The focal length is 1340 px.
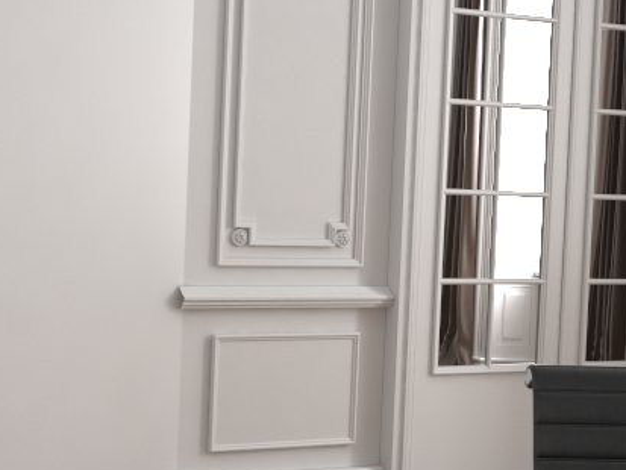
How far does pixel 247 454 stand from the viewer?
15.5ft

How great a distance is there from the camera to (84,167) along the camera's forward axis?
4.24 m

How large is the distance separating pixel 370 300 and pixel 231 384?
61 cm

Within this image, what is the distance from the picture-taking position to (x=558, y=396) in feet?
6.96

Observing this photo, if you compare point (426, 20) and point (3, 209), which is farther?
point (426, 20)

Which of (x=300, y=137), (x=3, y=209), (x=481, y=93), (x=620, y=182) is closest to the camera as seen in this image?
(x=3, y=209)

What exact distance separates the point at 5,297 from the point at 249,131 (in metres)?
1.10

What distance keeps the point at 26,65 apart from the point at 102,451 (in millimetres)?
1281

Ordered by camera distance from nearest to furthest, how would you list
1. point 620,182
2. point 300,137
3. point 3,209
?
point 3,209
point 300,137
point 620,182

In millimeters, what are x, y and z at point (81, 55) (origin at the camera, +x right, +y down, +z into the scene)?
(-736, -571, 4203)

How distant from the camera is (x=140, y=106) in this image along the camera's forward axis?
4.39 metres

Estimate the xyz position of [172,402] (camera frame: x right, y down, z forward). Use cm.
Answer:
(-48, 57, 456)

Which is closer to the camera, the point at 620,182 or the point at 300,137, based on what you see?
the point at 300,137

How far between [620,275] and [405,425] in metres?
1.15

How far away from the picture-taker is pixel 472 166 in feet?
16.7

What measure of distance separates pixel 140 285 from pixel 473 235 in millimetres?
1364

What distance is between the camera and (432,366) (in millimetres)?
5032

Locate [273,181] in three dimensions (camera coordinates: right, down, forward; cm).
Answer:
(-14, -19, 472)

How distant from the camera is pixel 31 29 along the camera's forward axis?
406 centimetres

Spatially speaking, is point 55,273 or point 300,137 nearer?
point 55,273

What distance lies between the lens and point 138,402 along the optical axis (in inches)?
176

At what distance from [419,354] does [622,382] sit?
287cm

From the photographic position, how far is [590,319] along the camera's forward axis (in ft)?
17.8
